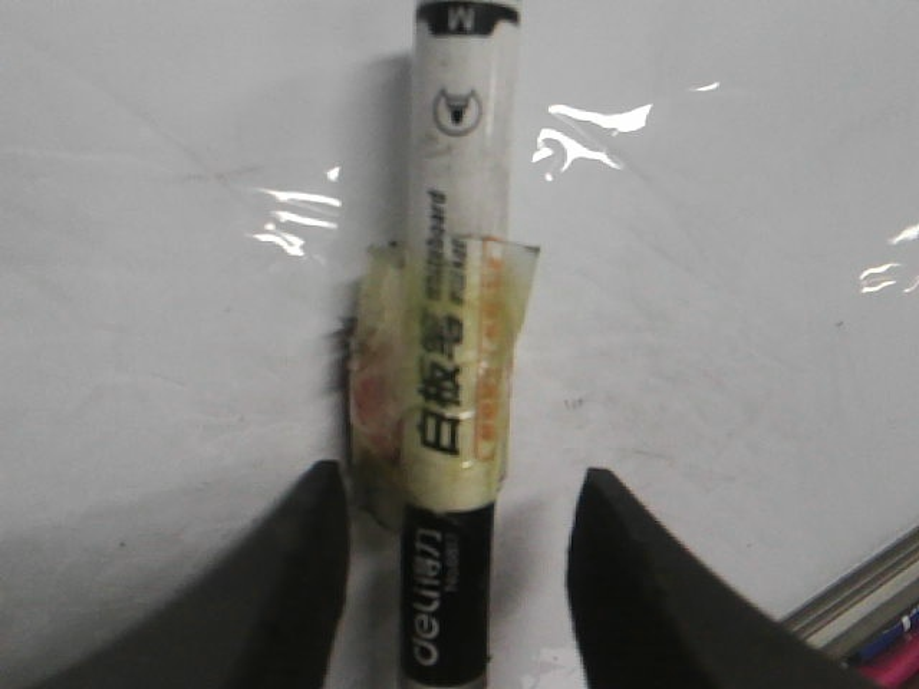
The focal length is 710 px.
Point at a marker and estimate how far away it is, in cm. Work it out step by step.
Position in the image: (467, 279)
Edges: (408, 343), (511, 345)
Size in pixels = √((511 − 408)² + (345 − 343)²) = 103 px
Real size ≈ 1.5 cm
Depth = focal length × real size / size in pixels = 710 × 1.5 / 103 = 10.3 cm
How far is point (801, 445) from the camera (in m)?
0.166
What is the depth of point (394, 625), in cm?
13.2
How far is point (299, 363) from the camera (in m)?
0.116
